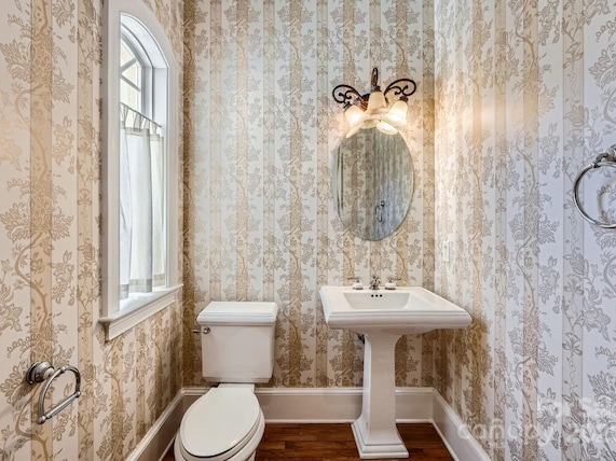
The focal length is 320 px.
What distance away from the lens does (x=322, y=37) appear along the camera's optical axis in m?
2.03

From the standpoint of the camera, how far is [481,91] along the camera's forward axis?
4.81 feet

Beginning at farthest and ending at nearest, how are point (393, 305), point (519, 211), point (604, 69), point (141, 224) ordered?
1. point (393, 305)
2. point (141, 224)
3. point (519, 211)
4. point (604, 69)

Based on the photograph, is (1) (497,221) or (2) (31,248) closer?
(2) (31,248)

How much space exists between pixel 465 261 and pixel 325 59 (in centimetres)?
149

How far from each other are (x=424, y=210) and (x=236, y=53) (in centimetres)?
157

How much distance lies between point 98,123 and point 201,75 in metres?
1.01

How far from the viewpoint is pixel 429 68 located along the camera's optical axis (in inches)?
80.9

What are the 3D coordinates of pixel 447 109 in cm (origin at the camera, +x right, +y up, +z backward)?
(81, 71, -187)

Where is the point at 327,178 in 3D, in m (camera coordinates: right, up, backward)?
(0.12, 0.34, -2.04)

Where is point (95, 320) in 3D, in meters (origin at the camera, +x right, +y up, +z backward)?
(-0.78, -0.33, -1.14)

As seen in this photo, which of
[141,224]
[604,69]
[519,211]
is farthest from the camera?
[141,224]

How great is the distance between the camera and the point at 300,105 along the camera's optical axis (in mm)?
2023

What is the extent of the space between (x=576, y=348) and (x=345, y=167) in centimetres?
144

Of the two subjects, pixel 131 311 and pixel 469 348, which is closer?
pixel 131 311

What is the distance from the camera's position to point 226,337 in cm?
178

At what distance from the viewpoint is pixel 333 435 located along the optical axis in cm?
188

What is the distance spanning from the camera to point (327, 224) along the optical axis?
2.04 metres

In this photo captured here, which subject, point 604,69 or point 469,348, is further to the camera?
point 469,348

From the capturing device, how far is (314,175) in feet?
6.67

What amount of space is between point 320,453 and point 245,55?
2400 millimetres

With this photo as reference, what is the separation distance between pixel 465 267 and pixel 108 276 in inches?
63.6

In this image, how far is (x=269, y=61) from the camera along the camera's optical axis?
6.59 feet
